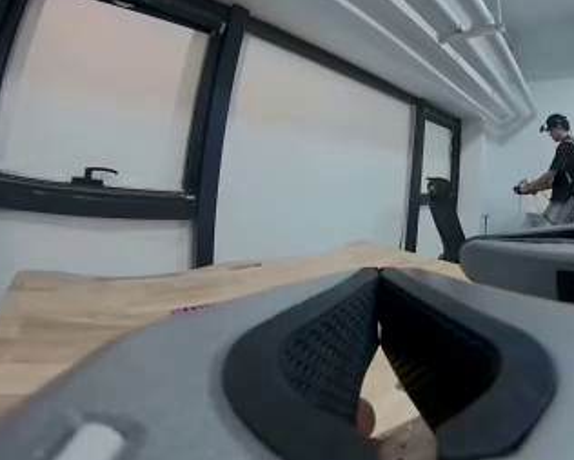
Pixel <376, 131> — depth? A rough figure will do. 1.83 m
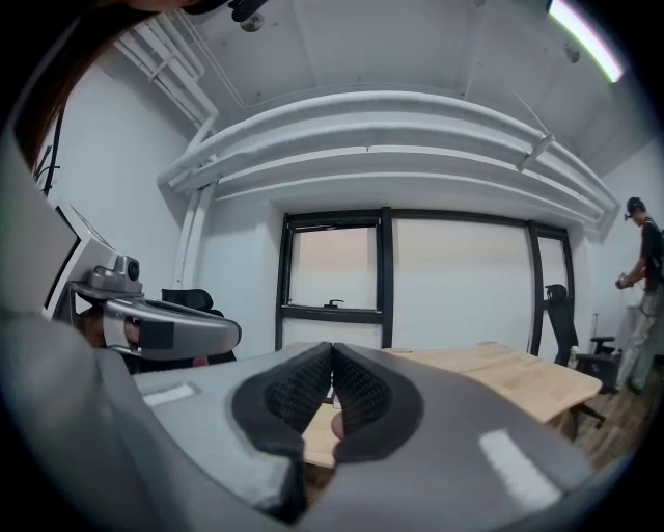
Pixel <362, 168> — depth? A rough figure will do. 1.10 m
